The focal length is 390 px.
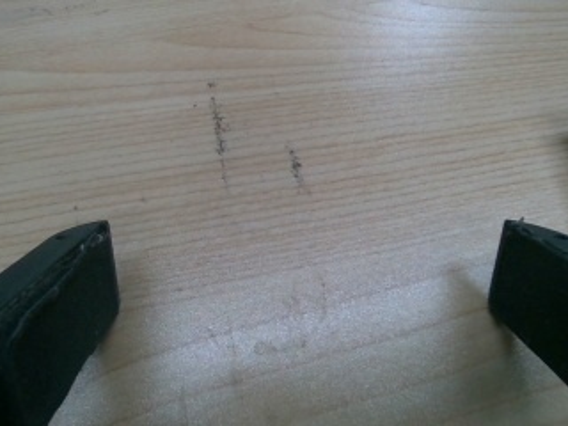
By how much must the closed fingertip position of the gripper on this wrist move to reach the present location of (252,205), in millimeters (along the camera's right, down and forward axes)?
(-13, -9, -6)

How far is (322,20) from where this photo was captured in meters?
0.142

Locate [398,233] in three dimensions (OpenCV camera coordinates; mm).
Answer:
(31, 5, 105)

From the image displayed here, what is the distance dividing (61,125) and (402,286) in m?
0.111

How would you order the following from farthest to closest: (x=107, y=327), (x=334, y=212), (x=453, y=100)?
(x=453, y=100) > (x=334, y=212) > (x=107, y=327)

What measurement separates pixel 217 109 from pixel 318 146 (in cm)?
3.5

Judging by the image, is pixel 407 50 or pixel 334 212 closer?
pixel 334 212

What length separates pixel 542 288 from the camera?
75 mm

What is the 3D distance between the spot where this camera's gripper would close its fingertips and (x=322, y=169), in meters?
0.020

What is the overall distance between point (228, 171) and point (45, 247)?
55 mm

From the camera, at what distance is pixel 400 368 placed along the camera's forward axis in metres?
0.090

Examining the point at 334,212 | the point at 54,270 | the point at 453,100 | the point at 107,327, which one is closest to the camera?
the point at 54,270

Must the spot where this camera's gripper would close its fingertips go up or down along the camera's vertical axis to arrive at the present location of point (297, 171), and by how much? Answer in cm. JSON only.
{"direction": "up", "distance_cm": 1.9}

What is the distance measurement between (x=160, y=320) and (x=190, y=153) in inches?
1.94

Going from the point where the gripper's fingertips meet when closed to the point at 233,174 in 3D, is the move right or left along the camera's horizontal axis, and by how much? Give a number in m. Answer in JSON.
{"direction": "left", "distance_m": 0.019}

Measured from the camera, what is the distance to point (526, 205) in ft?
0.365

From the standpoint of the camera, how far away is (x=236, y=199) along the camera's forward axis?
0.353 feet

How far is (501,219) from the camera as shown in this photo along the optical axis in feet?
0.357

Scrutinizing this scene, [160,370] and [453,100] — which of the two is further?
[453,100]

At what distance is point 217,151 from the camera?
11.5cm

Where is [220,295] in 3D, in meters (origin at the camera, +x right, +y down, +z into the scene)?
(-0.016, 0.021, 0.095)

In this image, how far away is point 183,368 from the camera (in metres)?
0.087

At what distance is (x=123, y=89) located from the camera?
0.124m

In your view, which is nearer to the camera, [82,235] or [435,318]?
[82,235]

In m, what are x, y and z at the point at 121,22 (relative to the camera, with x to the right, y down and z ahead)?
(-0.060, -0.071, 0.138)

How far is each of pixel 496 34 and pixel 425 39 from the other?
0.087 feet
